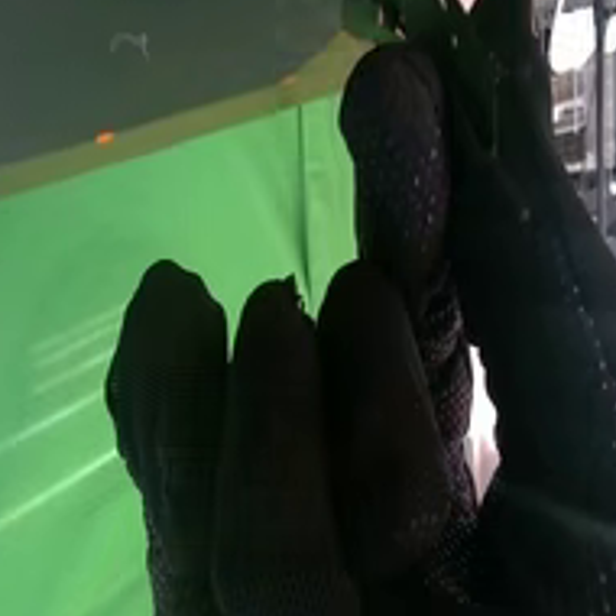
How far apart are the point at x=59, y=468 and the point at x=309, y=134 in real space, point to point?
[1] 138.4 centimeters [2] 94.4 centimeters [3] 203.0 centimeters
2
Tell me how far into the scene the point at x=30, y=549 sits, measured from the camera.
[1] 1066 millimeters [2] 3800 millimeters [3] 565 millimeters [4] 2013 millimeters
1
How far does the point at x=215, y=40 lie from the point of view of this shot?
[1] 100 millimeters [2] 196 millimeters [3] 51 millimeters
2
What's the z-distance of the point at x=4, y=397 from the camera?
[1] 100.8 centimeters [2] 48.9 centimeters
1
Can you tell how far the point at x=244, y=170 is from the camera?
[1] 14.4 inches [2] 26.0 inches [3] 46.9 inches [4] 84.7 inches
3
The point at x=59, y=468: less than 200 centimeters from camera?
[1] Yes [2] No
1
